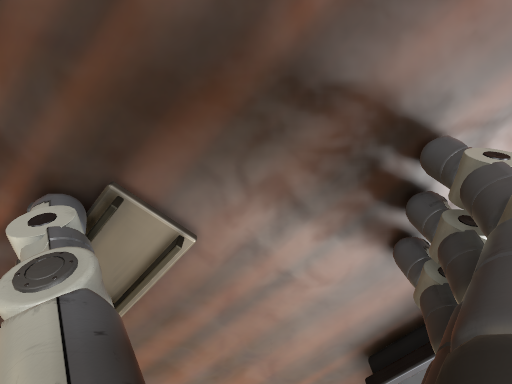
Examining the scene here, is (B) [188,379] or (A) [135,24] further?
(B) [188,379]

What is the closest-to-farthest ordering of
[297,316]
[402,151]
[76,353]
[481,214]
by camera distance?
[76,353]
[481,214]
[402,151]
[297,316]

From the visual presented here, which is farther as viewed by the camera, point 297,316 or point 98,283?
point 297,316

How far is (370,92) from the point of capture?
0.435ft

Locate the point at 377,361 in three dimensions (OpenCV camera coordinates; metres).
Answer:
(0.093, 0.130, 0.218)

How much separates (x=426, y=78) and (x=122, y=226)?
0.556 feet

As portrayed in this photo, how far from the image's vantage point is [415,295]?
149 mm

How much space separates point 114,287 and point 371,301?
17.1 centimetres

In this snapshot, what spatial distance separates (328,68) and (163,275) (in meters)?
0.152

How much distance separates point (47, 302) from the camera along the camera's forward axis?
80mm

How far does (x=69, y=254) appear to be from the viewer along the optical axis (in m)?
0.097

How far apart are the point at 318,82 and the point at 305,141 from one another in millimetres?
28

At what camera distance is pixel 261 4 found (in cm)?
11.5

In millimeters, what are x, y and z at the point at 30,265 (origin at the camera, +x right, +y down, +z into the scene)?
(-74, 24, 92)

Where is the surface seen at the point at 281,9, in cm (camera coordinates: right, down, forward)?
(1.0, -7.5, 11.6)

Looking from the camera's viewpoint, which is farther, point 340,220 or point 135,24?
point 340,220

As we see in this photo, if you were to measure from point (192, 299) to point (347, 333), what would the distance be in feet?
0.390

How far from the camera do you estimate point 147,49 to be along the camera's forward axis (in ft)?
0.397

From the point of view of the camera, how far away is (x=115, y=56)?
0.400 ft

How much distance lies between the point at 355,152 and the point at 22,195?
6.98 inches

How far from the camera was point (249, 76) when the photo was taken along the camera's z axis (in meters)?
0.127

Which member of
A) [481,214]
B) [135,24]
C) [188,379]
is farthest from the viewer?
[188,379]

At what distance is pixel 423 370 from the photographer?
0.682ft
